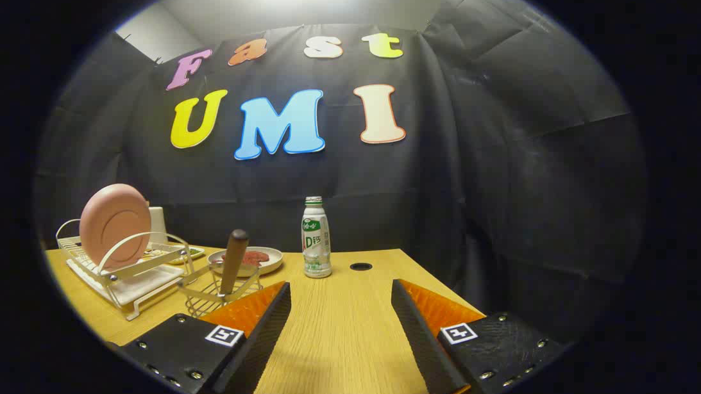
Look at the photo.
Operator: Could you estimate how far the wooden table located at [338, 340] is from the camera (cm)?
Robot: Approximately 18.3 centimetres
Operator: How far does the green label located at [316, 239] lie from the point of view of this shot (cm)?
Robot: Approximately 39.7 centimetres
Operator: Give me the depth of the surface at [214, 222]. Use cm.
Robot: Approximately 66.7 centimetres
Operator: Can you see whether the surface at [494, 198] or the surface at [364, 98] is farther from the camera?
Robot: The surface at [364, 98]
Operator: From where this photo was taken, how far away is the surface at [416, 192] (cm)?
Robot: Approximately 70.7 centimetres
Operator: How far does the surface at [270, 91] lie from the point of view of this shot (cm)?
Robot: Approximately 72.1 centimetres
Operator: Give me the depth of the surface at [305, 75]. Use cm.
Robot: Approximately 72.6 centimetres
Operator: What's the depth to the surface at [231, 121] (cm)?
Robot: Approximately 71.0 centimetres
